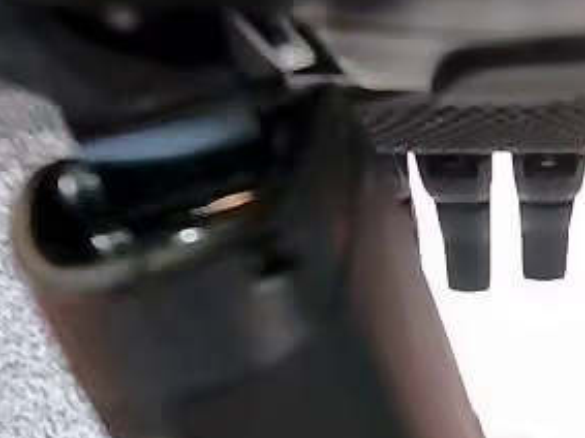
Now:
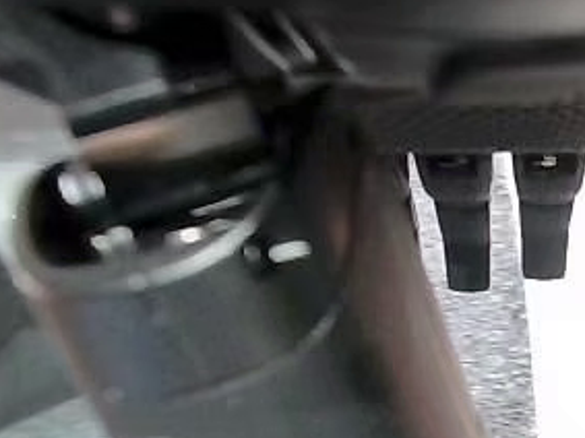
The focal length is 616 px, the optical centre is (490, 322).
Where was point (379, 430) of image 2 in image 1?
on the gripper
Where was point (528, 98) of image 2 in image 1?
on the gripper
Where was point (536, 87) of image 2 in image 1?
on the gripper
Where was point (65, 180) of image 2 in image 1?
on the gripper
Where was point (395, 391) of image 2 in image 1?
on the gripper
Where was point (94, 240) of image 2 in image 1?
on the gripper
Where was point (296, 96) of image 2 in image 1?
on the gripper
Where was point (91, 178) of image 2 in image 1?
on the gripper
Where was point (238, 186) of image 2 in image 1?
on the gripper
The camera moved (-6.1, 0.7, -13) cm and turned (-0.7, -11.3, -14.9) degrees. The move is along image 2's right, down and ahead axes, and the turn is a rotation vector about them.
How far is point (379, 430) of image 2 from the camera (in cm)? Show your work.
Same point in image 1: it moves with the camera, so can't triangulate
Depth ≈ 6.2 cm
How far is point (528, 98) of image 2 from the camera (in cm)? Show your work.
Same point in image 1: it moves with the camera, so can't triangulate
Depth ≈ 6.2 cm
